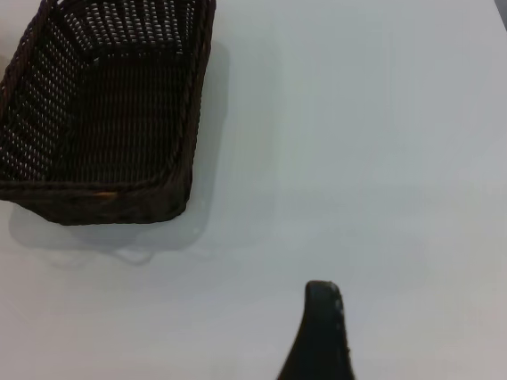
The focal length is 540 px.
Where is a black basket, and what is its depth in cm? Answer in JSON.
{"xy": [99, 103], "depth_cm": 62.0}
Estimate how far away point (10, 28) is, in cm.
70.8
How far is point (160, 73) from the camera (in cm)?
64.3
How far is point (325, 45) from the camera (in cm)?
66.0
